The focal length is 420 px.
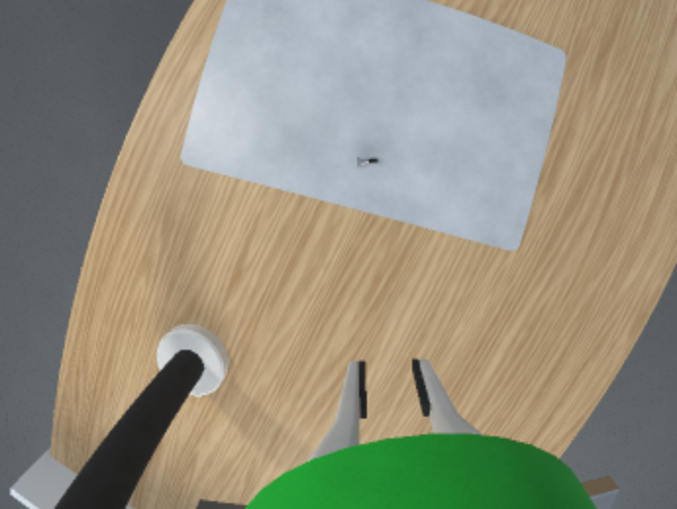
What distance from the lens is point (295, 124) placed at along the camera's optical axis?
0.440 m

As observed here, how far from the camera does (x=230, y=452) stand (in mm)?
532

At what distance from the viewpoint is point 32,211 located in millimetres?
1352

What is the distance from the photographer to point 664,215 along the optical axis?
1.453 ft

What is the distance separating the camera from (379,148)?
44.2 cm

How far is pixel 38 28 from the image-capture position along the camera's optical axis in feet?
3.962

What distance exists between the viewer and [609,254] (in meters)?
0.457

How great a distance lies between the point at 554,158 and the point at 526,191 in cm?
5.4

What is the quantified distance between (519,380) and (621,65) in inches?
16.84

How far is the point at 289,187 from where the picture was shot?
454 mm

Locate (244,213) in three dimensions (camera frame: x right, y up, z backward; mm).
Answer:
(-106, 45, -464)

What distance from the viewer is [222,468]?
21.21 inches

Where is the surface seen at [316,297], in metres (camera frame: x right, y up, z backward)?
(-0.025, -0.049, -0.480)

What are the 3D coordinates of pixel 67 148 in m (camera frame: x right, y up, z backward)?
(-1.002, 0.366, -1.299)

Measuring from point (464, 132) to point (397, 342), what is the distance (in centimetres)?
25.3
